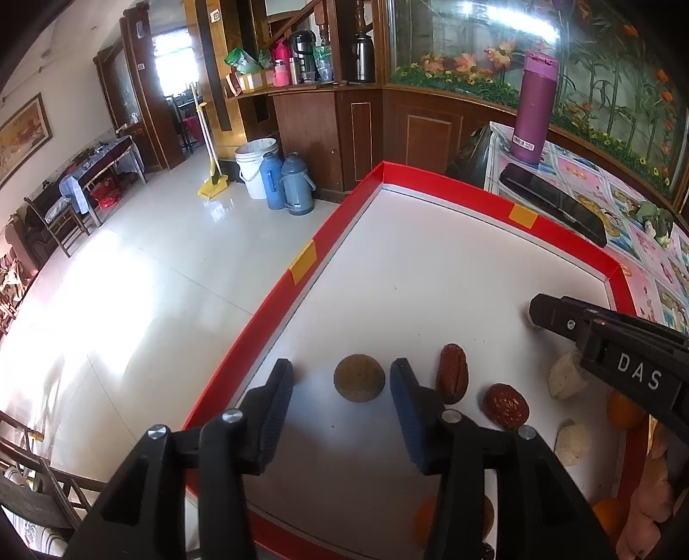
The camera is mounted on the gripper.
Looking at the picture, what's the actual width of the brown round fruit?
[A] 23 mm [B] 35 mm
[A]
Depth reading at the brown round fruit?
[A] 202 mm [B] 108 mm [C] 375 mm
[B]
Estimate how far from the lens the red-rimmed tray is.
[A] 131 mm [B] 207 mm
[A]
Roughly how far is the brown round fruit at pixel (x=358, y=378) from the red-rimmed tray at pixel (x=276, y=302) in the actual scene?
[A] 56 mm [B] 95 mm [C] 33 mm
[A]
